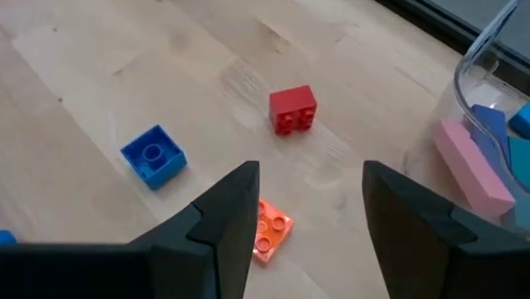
If this image were projected onto a thin translucent screen, which side of the red block near column 292, row 110 would the blue block near column 154, row 154 seem to be on, right or left, to someone standing beside the projector?
left
If a spotlight sweeping sideways lit the orange block near column 269, row 230 first and then the blue block near column 154, row 154, which way was it moving, left or right?
left
